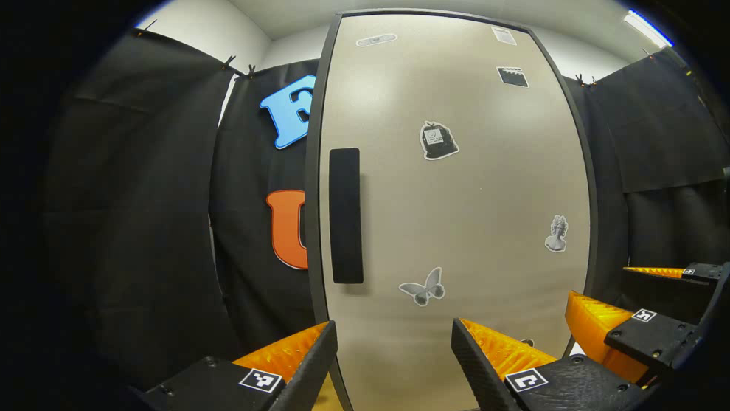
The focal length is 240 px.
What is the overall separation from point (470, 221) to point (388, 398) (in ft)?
1.107

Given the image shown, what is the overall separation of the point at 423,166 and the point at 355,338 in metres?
0.259

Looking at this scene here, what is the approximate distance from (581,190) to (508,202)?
0.445 ft

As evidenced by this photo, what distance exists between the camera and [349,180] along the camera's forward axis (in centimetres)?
25.1

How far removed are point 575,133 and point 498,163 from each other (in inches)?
6.67

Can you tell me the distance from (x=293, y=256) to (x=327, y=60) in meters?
0.667

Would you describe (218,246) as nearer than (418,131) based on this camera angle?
No

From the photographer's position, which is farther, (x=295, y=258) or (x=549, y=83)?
(x=295, y=258)

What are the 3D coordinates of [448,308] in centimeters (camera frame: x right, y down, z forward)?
(9.8, 14.1, 24.6)

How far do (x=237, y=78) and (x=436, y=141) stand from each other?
3.782 feet

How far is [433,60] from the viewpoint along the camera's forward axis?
10.90 inches

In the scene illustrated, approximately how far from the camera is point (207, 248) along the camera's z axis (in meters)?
0.748

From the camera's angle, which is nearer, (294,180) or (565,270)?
(565,270)

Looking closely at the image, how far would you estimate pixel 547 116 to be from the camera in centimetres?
24.6

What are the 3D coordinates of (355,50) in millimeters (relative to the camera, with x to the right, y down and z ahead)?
(-26, -273, 292)

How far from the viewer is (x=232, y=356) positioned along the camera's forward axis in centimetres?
68.7

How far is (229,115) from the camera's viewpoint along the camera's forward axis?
0.856 m

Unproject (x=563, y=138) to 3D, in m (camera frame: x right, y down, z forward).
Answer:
(0.282, -0.121, 0.240)

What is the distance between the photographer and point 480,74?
26.6cm

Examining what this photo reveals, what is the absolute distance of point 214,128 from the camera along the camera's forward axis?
31.18 inches

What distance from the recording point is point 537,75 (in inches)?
9.95
